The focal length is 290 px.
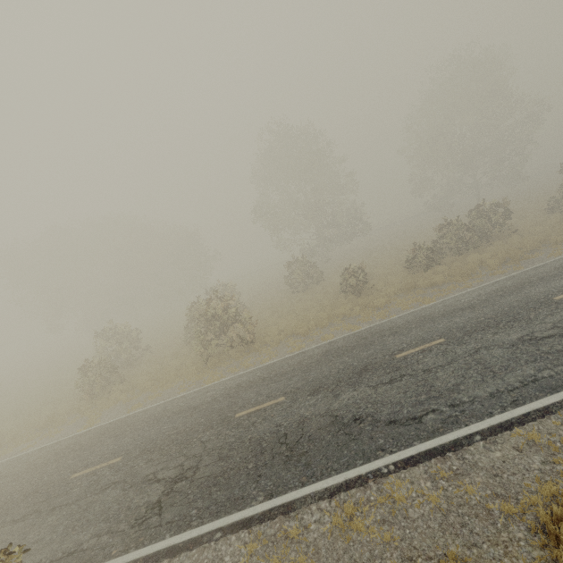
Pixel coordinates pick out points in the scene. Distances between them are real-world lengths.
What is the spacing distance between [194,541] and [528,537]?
6.00 metres

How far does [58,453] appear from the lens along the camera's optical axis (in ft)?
38.0

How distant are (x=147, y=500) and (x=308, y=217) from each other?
2928 cm

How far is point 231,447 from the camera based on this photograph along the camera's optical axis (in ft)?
27.0

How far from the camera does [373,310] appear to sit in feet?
51.2

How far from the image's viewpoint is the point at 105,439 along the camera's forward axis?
11.4m

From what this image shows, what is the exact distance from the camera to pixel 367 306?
54.7 ft

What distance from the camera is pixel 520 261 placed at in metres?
15.3

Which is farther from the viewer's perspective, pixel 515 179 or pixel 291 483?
pixel 515 179

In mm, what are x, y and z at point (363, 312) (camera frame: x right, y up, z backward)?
(4509, -1713, -15804)

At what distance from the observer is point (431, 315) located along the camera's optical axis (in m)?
12.1

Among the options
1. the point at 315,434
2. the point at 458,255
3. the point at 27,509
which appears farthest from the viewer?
the point at 458,255

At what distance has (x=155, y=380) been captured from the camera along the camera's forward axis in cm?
1719

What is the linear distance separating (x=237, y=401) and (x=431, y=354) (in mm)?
6957

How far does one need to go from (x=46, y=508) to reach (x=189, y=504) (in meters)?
5.16

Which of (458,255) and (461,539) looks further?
(458,255)

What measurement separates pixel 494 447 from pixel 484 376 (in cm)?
219

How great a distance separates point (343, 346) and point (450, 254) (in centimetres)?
1354

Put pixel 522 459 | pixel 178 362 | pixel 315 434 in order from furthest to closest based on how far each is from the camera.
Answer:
pixel 178 362 > pixel 315 434 > pixel 522 459

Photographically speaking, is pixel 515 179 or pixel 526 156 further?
pixel 515 179
